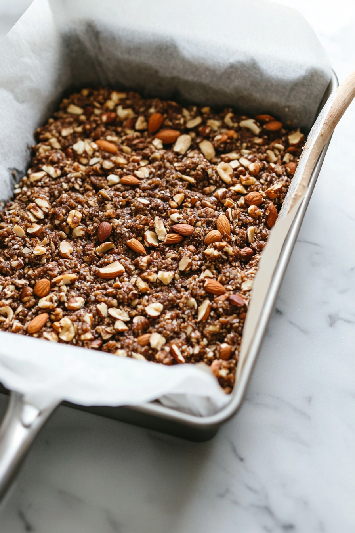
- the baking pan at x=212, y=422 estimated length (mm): 300
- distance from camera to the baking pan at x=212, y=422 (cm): 52
